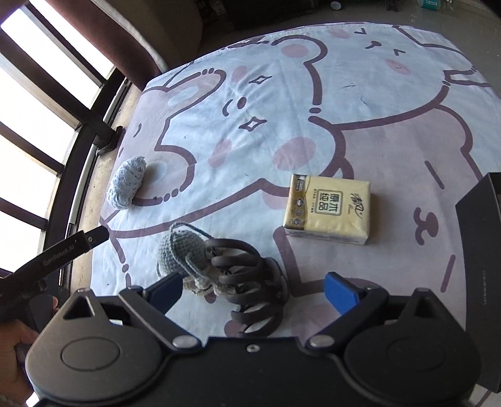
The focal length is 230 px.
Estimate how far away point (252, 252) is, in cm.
18.8
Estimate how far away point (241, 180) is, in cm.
26.2
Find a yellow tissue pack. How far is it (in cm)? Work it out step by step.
Location: (326, 208)
Edge pixels: (324, 239), (332, 178)
Apparent size = sqrt((332 - 324)^2 + (239 - 178)^2) = 62 px
Real size: about 5.5 cm
Depth = focal length * real size / apparent size = 230 * 5.5 / 62 = 20.4 cm
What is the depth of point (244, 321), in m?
0.151
